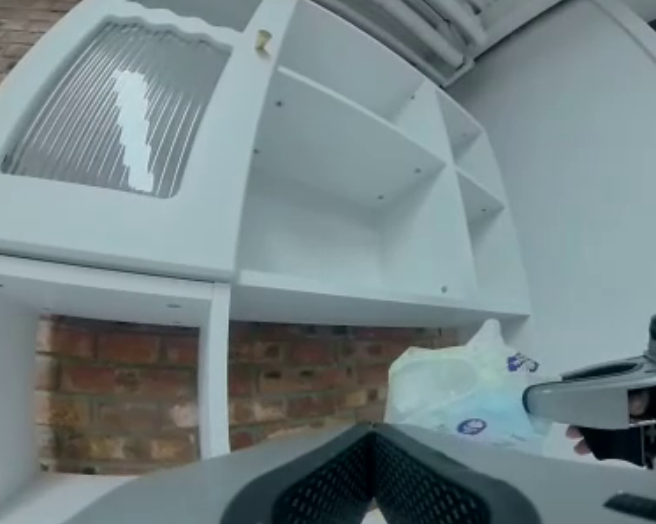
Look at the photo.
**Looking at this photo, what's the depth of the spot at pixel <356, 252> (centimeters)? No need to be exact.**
64 cm

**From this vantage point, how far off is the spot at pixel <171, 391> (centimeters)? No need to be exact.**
42 cm

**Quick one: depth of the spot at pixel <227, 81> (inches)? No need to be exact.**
11 in

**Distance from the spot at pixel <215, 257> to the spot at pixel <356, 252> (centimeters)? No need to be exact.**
45 cm

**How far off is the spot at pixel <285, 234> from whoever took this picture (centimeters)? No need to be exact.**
56 cm

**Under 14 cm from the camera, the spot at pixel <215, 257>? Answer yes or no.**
no

